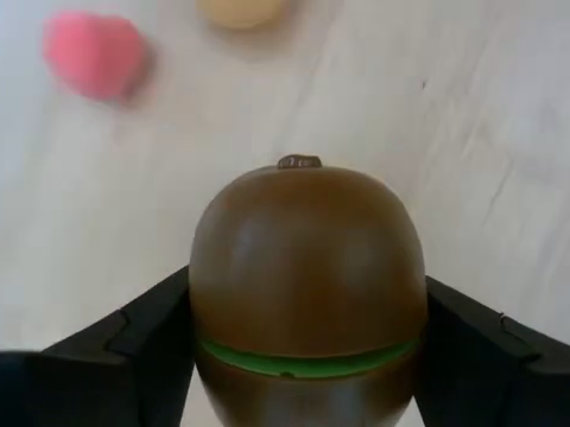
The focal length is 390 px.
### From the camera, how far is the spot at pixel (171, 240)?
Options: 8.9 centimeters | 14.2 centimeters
14.2 centimeters

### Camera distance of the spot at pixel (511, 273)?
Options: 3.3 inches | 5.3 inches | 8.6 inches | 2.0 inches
5.3 inches

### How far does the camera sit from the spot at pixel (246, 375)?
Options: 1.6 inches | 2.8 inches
2.8 inches

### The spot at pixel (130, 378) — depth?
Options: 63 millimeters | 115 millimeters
63 millimeters

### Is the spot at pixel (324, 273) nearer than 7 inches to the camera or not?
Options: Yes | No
Yes

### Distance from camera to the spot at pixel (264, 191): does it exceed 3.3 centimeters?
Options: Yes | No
Yes

